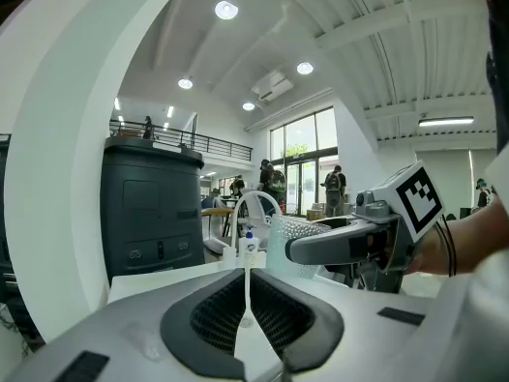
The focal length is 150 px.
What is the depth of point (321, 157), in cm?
483.2
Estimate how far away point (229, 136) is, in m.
6.223
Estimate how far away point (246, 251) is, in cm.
60.7
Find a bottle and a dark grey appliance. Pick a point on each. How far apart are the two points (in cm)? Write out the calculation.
Bottle: at (248, 245), depth ≈ 61.1 cm
Dark grey appliance: at (151, 220), depth ≈ 56.2 cm
Offset in the image plane ≈ 42.8 cm
Depth offset = 61.1 − 56.2 = 4.9 cm
Straight-line distance = √(offset in the image plane² + depth offset²) = √(42.8² + 4.9²) = 43.1 cm
